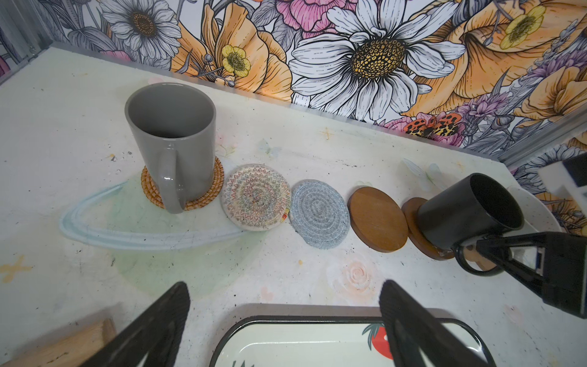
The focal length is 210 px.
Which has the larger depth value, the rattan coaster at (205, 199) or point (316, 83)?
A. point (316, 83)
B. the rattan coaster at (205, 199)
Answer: A.
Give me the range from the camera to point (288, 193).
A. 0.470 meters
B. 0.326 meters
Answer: B.
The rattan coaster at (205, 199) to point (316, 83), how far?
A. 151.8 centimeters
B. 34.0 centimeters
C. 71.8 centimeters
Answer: B.
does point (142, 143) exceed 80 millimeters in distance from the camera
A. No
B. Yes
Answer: B.
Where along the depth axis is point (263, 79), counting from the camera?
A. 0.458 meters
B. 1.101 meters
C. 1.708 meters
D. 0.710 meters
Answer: A.
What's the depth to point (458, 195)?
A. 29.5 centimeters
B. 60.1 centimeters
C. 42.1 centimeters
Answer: A.
